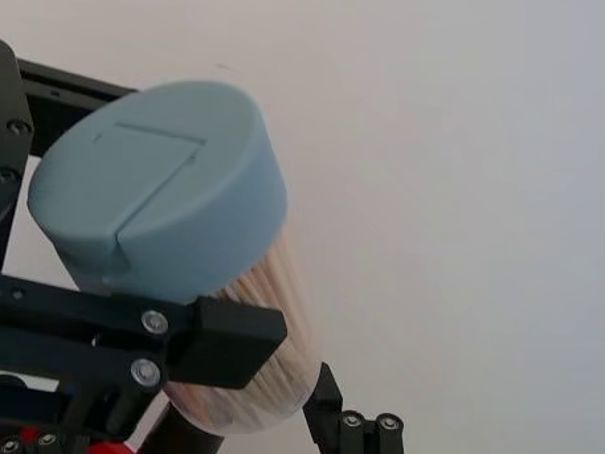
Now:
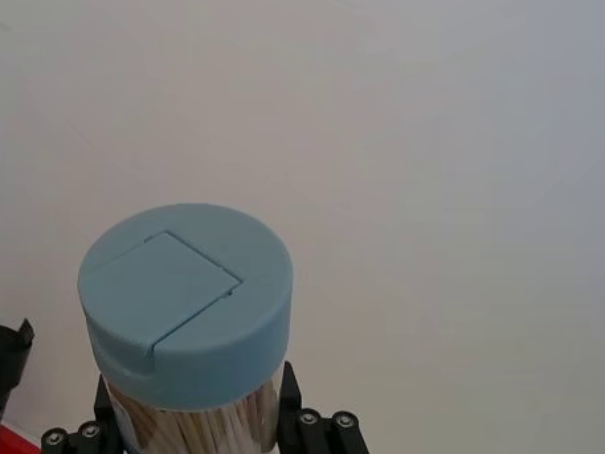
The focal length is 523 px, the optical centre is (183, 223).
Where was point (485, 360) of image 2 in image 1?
out of view
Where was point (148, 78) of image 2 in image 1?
[388, 180]
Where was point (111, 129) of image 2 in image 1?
[337, 222]
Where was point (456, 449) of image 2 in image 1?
out of view
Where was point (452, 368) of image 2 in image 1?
out of view
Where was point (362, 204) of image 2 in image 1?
out of view
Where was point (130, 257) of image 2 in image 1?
moved
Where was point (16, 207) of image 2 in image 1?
hidden
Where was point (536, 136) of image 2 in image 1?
out of view
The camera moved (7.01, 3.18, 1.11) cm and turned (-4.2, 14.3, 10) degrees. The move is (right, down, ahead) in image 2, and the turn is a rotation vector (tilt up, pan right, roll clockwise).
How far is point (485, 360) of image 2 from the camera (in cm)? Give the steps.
Match in image 1: out of view, so can't triangulate
Estimated depth ~ 39.3 cm
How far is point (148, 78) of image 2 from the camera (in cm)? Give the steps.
Match in image 1: (388, 180)
Lens distortion: small
With the camera's turn undone = (388, 180) rotated by (4.2, -14.3, -10) degrees = (237, 123)
Shift in x = 237 - 148 = 89 px
Pixels from centre = 237 - 183 = 54 px
Depth = (focal length * move right - pixels from centre * move ahead) / shift = (523 * 7.01 - 54 * 1.11) / 89 = (3666.23 - 59.94) / 89 = 3606.29 / 89 = 40.5 cm
